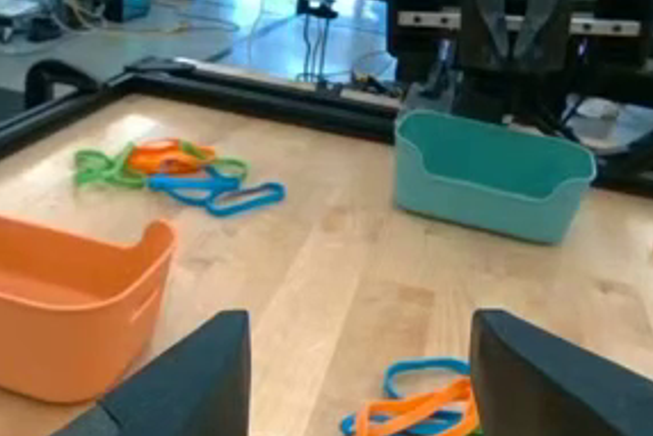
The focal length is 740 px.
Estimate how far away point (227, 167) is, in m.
0.62
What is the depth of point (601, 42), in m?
0.53
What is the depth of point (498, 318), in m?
0.10
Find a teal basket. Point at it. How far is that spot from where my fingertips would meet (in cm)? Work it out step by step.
Where the fingertips would meet: at (362, 355), depth ~ 11.0 cm
Teal basket: at (473, 160), depth ~ 63.7 cm
Ahead = object depth - fingertip depth = 63.7 - 11.0 = 52.7 cm
Right of the fingertips ~ 14.4 cm
Down from the fingertips ~ -7.5 cm
Straight-line distance = sqrt(ahead**2 + right**2 + down**2) = sqrt(52.7**2 + 14.4**2 + (-7.5)**2) = 55.1 cm
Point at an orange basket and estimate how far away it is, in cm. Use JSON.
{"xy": [17, 302], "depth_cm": 30.2}
